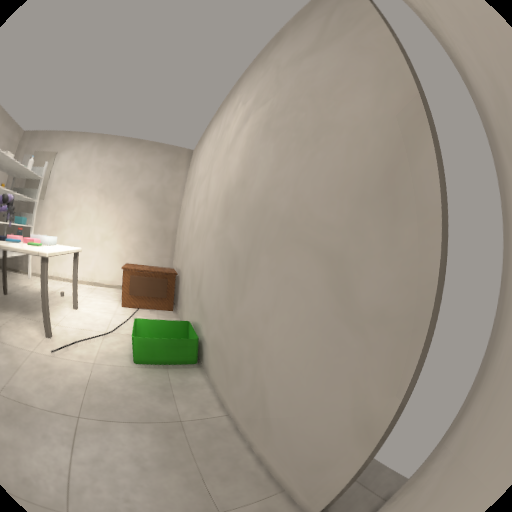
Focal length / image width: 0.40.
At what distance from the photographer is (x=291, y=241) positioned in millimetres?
719

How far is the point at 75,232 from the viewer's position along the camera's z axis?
9.293 ft

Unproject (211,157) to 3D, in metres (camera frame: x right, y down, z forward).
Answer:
(-0.495, -1.095, 2.088)

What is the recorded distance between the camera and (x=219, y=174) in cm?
166.6

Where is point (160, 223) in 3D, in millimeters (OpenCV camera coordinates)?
(-1840, -626, 3665)

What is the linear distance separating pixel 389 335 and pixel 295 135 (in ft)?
2.603

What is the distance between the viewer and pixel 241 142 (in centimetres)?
131.0

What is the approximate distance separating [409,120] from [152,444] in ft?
5.115

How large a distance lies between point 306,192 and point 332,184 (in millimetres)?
118

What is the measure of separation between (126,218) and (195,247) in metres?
2.285

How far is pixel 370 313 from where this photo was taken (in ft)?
1.374

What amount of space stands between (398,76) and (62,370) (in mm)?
2254

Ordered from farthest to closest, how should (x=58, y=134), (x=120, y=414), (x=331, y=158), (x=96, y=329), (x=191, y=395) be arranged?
(x=58, y=134), (x=96, y=329), (x=191, y=395), (x=120, y=414), (x=331, y=158)

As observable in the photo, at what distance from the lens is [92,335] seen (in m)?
1.460

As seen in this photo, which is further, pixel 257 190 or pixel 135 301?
pixel 135 301

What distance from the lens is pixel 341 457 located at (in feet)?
1.157

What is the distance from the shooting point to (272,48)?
110.1 cm

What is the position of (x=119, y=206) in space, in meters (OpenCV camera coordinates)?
(-2.575, -0.934, 3.241)

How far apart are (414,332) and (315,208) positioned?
45.8 centimetres

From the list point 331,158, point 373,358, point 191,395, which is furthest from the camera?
point 191,395

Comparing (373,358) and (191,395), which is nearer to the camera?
(373,358)

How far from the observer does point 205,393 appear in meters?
1.169
